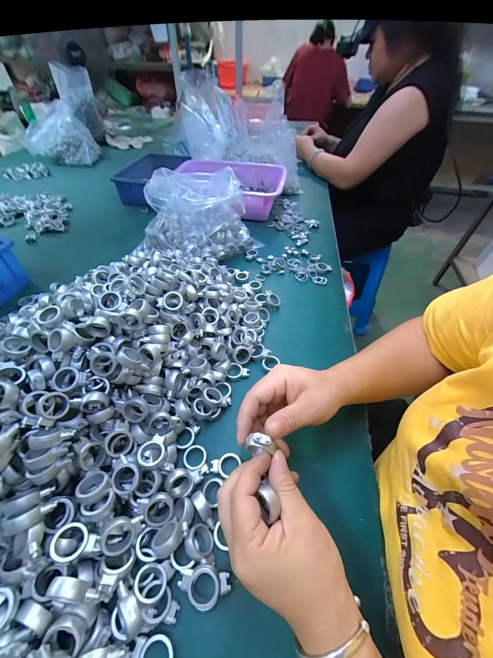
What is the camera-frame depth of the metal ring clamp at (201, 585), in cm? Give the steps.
Opposite edges: (193, 607), (228, 572)
Real span across the view ≈ 4.1 cm
Apparent span = √((228 - 193)² + (607 - 572)²) = 49 px
Focal length ≈ 250 px
Distance = focal length × real span / apparent span = 250 × 4.1 / 49 = 20.9 cm
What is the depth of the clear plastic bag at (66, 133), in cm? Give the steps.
Opposite edges: (39, 108), (90, 166)
Real span across the view ≈ 27.8 cm
Apparent span = √((90 - 39)² + (166 - 108)²) = 77 px
Distance = focal length × real span / apparent span = 250 × 27.8 / 77 = 90.3 cm
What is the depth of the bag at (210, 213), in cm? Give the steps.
Opposite edges: (147, 245), (262, 245)
Real span across the view ≈ 23.9 cm
Apparent span = 262 - 147 = 115 px
Distance = focal length × real span / apparent span = 250 × 23.9 / 115 = 52.0 cm
